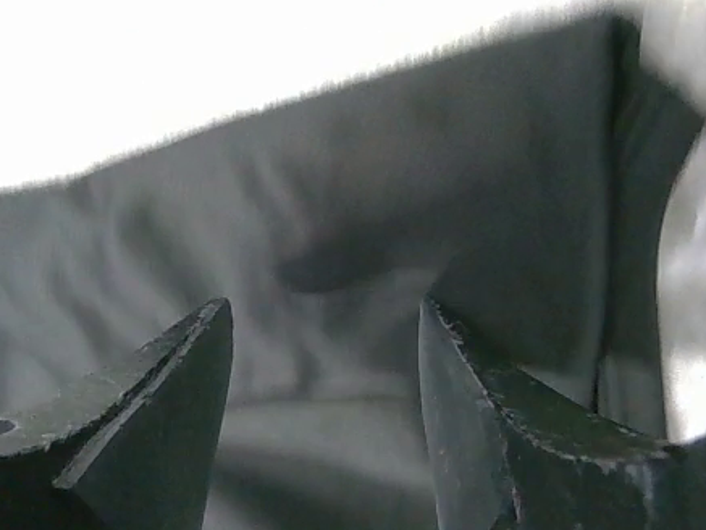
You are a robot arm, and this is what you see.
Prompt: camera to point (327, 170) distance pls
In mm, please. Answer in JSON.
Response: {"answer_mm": 142}

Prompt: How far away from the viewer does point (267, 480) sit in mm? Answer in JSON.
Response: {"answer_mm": 190}

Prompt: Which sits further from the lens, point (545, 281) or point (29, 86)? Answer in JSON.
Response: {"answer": "point (29, 86)"}

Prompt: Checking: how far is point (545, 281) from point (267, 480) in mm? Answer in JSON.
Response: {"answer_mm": 104}

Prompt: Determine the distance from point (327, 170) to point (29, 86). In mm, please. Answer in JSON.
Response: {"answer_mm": 93}

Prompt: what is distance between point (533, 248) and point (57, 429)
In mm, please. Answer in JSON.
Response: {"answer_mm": 96}

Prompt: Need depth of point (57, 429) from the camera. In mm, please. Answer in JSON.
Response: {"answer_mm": 74}

